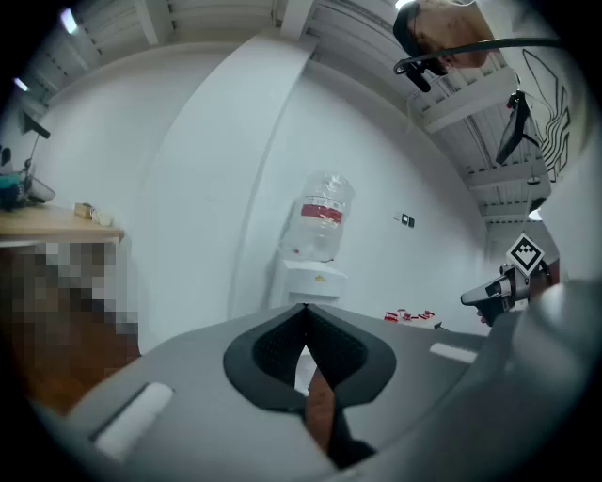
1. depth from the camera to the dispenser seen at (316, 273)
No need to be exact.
23 in
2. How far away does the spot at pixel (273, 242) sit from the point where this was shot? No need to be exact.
34 in
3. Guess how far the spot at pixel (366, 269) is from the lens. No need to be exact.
41 in
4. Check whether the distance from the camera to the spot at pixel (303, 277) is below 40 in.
yes
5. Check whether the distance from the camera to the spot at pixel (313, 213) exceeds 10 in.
yes
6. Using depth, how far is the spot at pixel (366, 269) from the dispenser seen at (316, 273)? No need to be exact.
25 in
